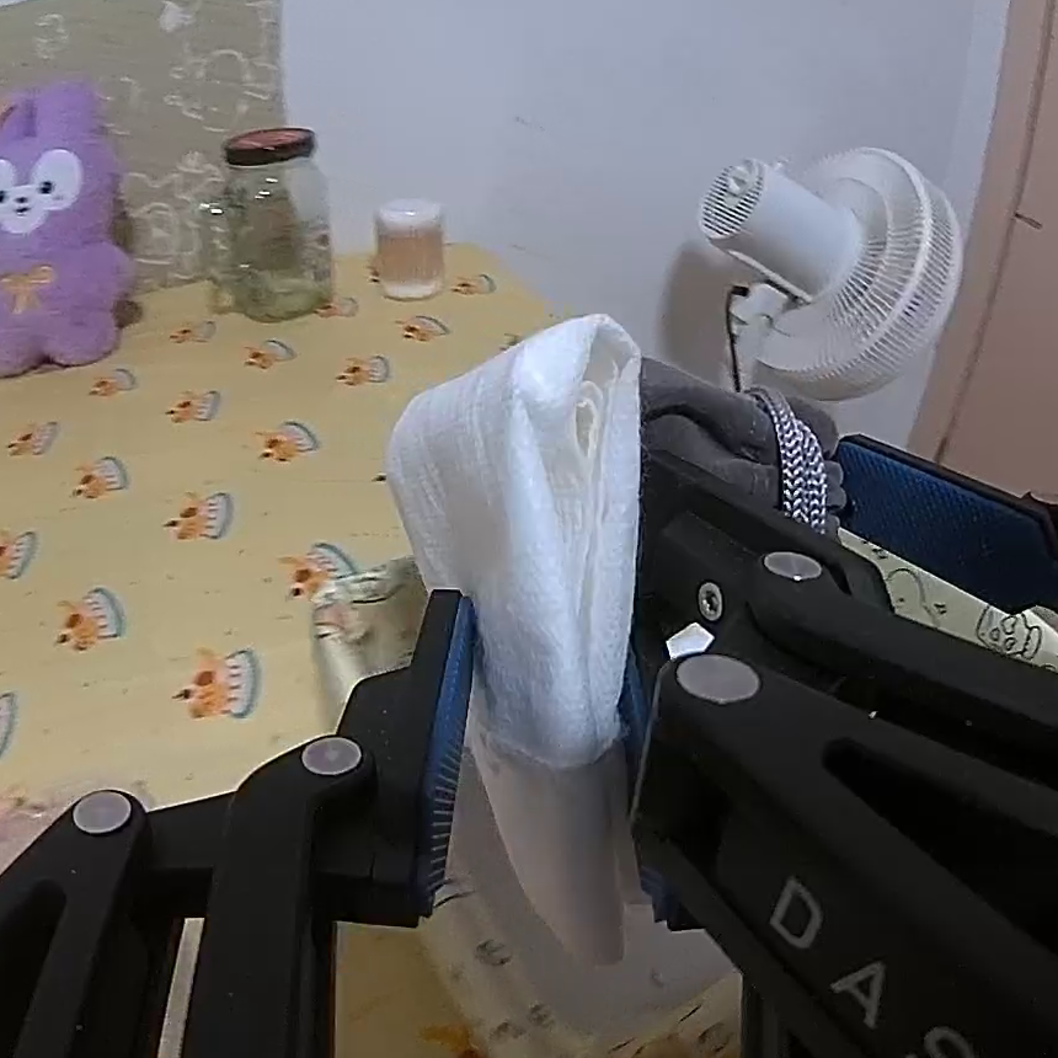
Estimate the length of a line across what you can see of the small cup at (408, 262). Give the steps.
Physical span: about 8.3 cm
Endpoints: (408, 199), (408, 299)
Apparent span = 299 - 199 = 100 px
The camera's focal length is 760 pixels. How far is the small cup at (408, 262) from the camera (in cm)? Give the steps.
Depth = focal length * physical span / apparent span = 760 * 8.3 / 100 = 63.1 cm
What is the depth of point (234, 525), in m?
0.374
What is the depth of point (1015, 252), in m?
1.018
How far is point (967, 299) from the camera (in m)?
1.126
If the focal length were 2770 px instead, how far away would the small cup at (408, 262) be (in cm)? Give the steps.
Depth = focal length * physical span / apparent span = 2770 * 8.3 / 100 = 229.9 cm
